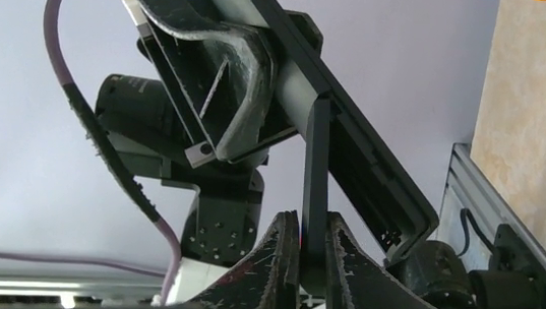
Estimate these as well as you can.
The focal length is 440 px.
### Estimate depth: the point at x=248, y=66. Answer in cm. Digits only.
16.3

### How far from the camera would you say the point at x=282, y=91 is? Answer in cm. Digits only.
16.8

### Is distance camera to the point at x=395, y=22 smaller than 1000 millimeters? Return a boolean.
true

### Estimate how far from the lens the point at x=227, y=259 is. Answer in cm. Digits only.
35.8

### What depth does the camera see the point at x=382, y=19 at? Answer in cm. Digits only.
60.9

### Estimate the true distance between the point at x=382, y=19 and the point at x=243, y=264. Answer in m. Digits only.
0.579

